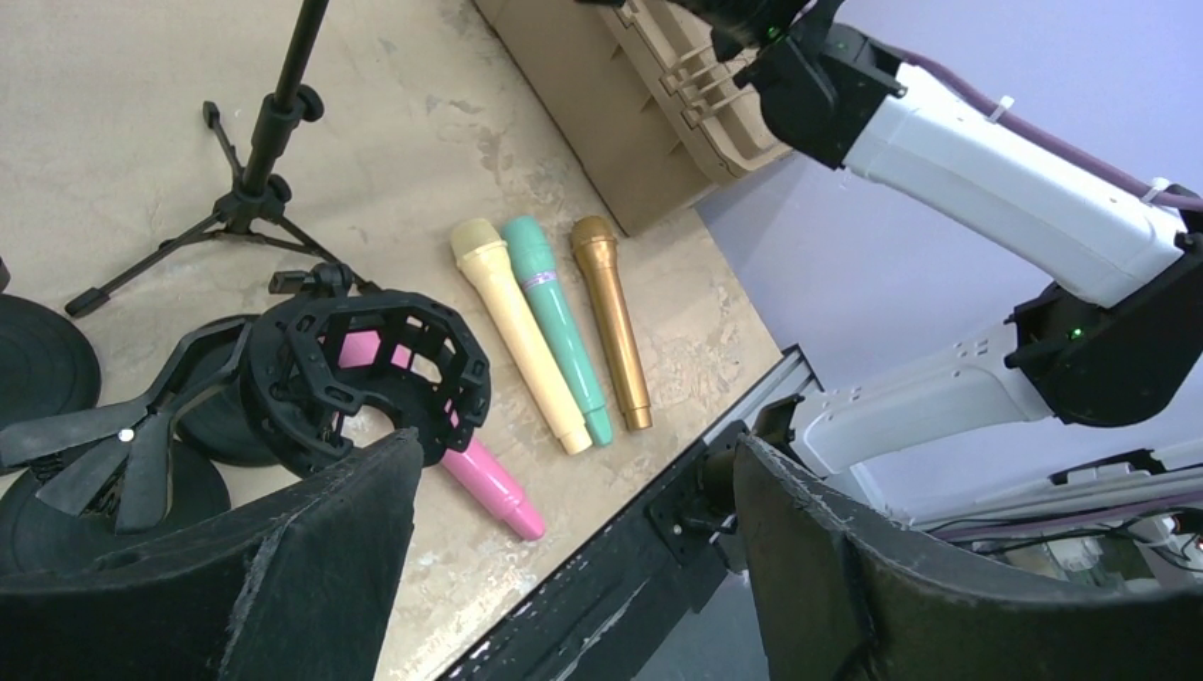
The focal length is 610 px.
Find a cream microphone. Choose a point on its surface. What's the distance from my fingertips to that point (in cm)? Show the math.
Where the fingertips would meet: pixel (577, 446), depth: about 14.8 cm
Cream microphone: pixel (478, 247), depth: about 54.4 cm
Ahead = object depth - fingertip depth = 54.4 - 14.8 = 39.6 cm
Right of the fingertips: about -11.0 cm
Down from the fingertips: about -11.2 cm
Distance = sqrt(ahead^2 + right^2 + down^2) = sqrt(39.6^2 + (-11.0)^2 + (-11.2)^2) = 42.6 cm
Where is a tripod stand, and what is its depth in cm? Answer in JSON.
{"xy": [261, 192], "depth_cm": 41.6}
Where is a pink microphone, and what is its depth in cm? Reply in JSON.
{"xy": [474, 467], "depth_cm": 47.6}
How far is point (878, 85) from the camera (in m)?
0.328
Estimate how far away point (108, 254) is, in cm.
40.3
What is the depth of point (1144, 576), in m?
0.714
